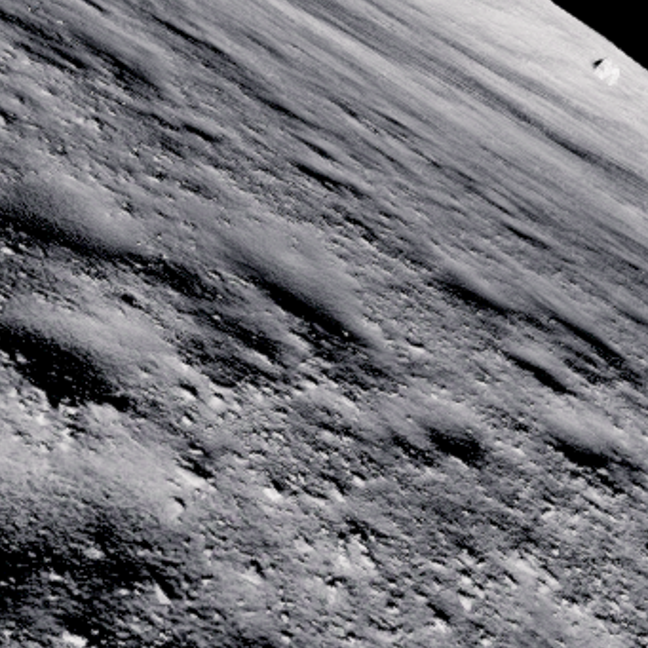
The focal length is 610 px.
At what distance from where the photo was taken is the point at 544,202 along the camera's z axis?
13.4 m

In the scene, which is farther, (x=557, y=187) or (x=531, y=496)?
(x=557, y=187)

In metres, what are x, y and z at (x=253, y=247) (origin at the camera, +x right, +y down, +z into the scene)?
(-0.52, -0.53, 4.64)

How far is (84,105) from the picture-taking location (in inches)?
210

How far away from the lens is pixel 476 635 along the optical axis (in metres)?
2.48

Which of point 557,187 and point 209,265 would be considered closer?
point 209,265

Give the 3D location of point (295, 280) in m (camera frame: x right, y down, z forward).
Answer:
(-0.21, -0.29, 4.53)

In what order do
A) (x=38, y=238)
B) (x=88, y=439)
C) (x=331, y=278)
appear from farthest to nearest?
(x=331, y=278) > (x=38, y=238) > (x=88, y=439)

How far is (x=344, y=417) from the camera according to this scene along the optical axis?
3.38 m

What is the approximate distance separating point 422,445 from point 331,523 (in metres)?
1.06

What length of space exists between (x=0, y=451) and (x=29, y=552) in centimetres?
43

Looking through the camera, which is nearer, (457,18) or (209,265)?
(209,265)

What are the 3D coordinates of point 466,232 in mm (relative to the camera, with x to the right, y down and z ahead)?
(1849, -1124, 8119)

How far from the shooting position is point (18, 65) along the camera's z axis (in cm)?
531

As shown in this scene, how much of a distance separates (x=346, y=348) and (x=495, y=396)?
4.25 feet

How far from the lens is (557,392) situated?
5.20 metres

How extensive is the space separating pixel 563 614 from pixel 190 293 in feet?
8.77

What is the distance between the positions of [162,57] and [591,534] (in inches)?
280

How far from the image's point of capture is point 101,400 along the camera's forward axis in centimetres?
258

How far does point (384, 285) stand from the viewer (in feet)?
17.3

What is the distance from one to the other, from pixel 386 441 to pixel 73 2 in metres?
7.19

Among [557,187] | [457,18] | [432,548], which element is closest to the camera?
[432,548]

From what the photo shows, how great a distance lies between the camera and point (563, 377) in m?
5.56
